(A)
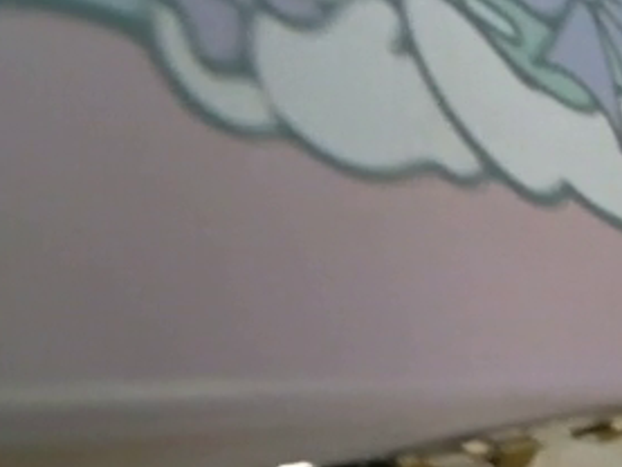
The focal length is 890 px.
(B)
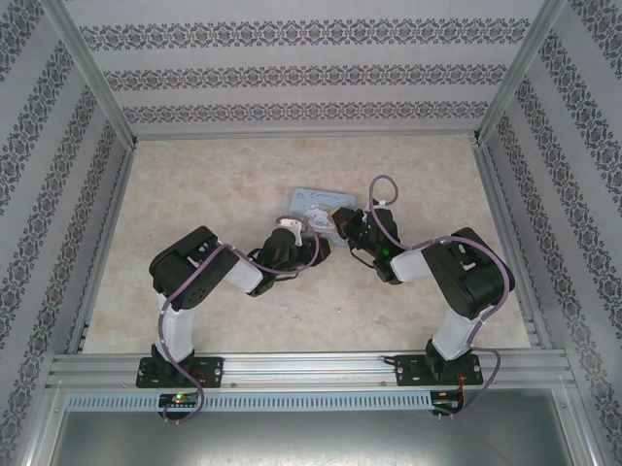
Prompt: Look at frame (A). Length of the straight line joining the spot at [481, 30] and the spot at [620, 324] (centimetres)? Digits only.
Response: 1.8

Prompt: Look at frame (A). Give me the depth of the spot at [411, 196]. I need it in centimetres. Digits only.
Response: 4.1

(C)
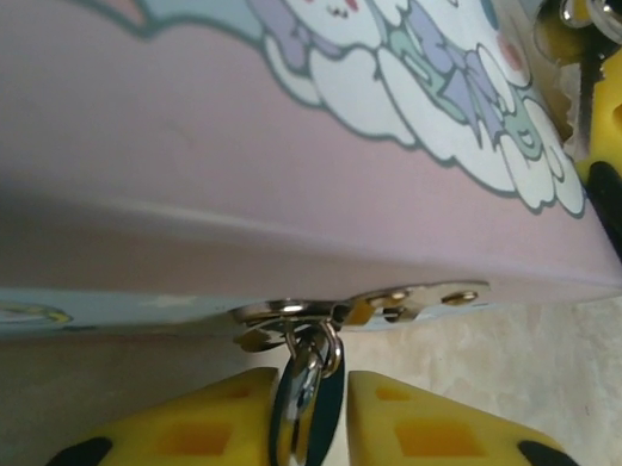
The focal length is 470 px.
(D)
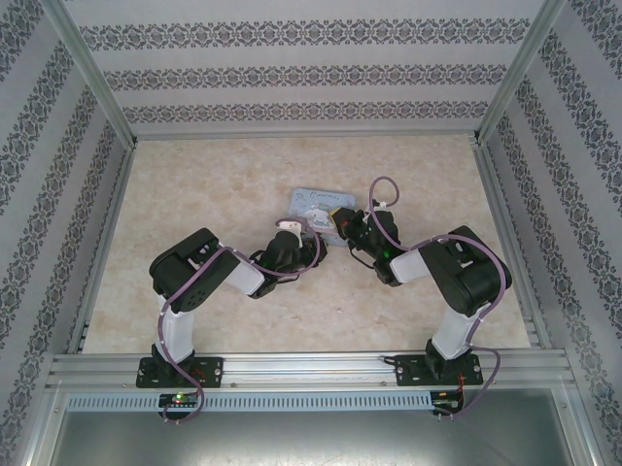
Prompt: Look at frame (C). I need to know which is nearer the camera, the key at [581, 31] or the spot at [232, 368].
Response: key at [581, 31]

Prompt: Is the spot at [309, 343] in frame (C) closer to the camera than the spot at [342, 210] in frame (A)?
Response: Nope

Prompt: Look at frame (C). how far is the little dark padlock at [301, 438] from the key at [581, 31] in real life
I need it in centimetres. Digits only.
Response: 7.7

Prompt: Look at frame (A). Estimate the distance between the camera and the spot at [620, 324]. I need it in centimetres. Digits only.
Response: 4.8

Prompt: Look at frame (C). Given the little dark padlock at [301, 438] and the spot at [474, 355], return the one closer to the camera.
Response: little dark padlock at [301, 438]

